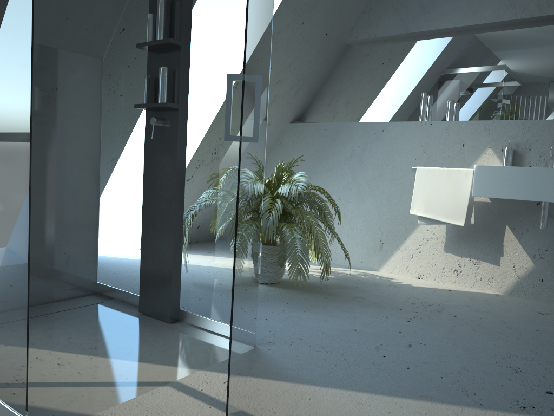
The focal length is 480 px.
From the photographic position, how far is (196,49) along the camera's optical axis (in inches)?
90.9

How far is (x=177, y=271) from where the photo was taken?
2394 mm

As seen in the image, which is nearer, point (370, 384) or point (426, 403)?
point (426, 403)

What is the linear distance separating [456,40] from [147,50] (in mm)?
2422

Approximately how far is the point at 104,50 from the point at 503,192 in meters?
2.55

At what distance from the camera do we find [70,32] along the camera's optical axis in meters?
2.53

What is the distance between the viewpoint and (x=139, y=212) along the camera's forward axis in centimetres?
260

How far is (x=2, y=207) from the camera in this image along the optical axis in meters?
1.38

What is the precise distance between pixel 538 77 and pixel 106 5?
2839mm

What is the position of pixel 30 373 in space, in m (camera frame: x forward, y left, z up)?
(1.76, 0.91, -0.61)

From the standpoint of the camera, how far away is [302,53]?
3.87 metres

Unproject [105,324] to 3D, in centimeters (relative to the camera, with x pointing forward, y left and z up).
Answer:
(235, 84, -57)

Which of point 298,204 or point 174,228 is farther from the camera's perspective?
point 298,204

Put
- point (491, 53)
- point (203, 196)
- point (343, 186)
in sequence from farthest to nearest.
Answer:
point (343, 186), point (491, 53), point (203, 196)

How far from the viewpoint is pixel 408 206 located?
380cm

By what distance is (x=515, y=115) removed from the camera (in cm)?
343

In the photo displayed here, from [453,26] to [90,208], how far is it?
9.34 ft

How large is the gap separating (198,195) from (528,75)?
8.34 feet

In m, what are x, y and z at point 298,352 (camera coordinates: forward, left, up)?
(2.10, -0.09, -0.63)

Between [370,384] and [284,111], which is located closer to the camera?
[370,384]

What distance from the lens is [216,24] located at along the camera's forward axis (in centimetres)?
222

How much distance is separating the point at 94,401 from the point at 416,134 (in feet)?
9.83

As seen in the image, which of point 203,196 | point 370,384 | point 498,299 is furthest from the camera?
point 498,299
